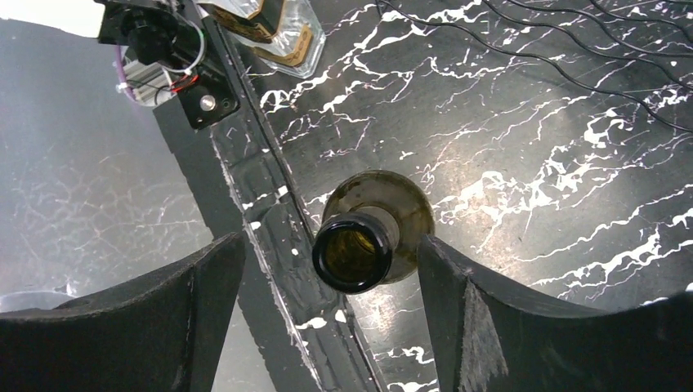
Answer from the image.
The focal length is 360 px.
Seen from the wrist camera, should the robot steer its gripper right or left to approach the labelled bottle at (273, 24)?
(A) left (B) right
(A) left
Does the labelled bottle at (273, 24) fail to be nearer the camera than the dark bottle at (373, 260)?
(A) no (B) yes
(B) yes
